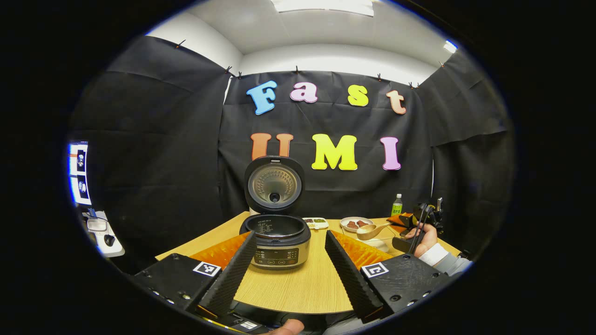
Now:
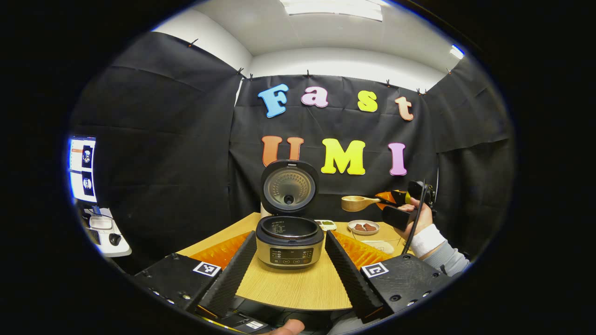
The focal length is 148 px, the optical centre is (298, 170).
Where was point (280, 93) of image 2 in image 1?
[269, 90]
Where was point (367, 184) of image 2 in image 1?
[360, 180]
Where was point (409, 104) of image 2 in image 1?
[401, 98]
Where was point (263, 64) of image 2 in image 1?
[253, 62]
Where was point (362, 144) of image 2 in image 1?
[353, 139]
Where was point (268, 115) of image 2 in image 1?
[257, 112]
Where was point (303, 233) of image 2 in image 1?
[290, 232]
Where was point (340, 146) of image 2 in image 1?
[330, 141]
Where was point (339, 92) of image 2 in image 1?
[328, 87]
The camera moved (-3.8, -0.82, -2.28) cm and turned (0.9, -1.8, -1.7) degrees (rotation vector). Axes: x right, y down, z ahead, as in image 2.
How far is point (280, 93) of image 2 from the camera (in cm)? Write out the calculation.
In image 1: (269, 90)
Lens distortion: too large to triangulate
Depth ~ 109.2 cm
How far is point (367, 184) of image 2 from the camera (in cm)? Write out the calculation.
In image 1: (360, 180)
Lens distortion: too large to triangulate
Depth ~ 103.9 cm
